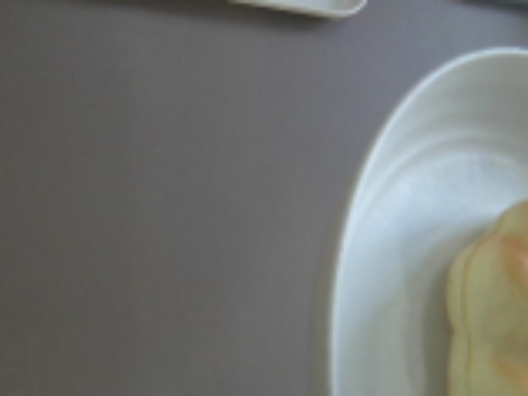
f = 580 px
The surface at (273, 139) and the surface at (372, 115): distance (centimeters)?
about 8.4 centimetres
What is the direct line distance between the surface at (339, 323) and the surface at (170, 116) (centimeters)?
about 20.3 centimetres
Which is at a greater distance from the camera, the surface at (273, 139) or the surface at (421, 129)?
the surface at (273, 139)
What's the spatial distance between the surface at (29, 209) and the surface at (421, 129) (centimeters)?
about 19.4 centimetres
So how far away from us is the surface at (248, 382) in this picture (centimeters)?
about 33.1 centimetres
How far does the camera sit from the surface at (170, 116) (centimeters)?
about 33.1 centimetres
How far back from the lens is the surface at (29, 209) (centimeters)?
about 28.5 centimetres
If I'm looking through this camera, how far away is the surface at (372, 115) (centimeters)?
about 40.8 centimetres
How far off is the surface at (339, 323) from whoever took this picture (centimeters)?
about 16.0 centimetres
